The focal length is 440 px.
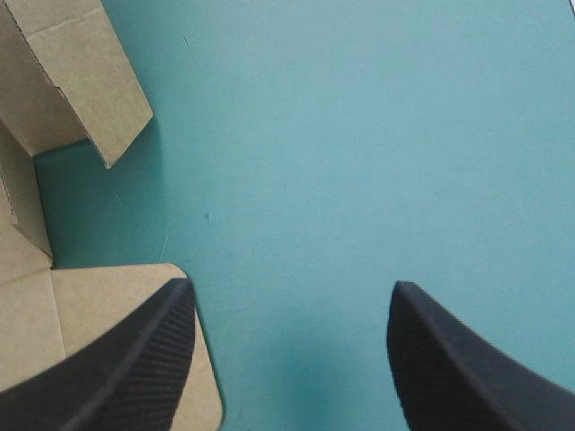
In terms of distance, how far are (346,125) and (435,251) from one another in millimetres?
124

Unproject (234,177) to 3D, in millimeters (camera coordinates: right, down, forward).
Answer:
(-43, -14, 361)

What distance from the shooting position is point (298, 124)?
37.4cm

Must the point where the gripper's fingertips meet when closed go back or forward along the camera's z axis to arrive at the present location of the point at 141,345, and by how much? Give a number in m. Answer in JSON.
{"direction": "back", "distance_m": 0.038}

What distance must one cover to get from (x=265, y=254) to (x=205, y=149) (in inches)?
4.07

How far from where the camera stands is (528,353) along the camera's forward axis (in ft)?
1.016

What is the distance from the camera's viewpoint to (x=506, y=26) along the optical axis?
39.4 cm

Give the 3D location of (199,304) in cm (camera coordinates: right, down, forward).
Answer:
(-6.5, 8.1, 32.9)

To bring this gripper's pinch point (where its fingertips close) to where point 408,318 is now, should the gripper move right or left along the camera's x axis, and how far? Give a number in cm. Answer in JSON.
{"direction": "right", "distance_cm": 2.7}

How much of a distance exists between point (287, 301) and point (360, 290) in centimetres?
5.4

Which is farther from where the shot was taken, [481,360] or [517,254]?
[517,254]

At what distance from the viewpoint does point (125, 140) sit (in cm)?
32.6

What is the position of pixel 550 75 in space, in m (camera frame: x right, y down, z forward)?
(0.221, -0.100, 0.376)

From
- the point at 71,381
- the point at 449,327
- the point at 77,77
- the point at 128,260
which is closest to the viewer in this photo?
the point at 71,381

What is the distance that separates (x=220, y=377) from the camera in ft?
1.026

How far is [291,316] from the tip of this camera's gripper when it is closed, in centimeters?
21.0

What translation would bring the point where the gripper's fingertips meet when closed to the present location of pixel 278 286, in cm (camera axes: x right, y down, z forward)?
(-0.7, 3.7, 20.9)

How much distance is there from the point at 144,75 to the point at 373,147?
0.212 m

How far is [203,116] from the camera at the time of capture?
38.1 cm

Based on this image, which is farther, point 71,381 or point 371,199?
point 371,199

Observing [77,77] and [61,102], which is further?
[61,102]

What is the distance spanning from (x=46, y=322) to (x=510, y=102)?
1.310 ft

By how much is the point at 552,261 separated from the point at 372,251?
130 millimetres

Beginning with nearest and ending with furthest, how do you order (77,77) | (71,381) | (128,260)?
(71,381) → (77,77) → (128,260)

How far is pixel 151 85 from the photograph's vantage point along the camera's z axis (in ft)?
1.293

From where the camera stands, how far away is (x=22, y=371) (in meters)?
0.310

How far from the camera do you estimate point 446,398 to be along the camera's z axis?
3.31 inches
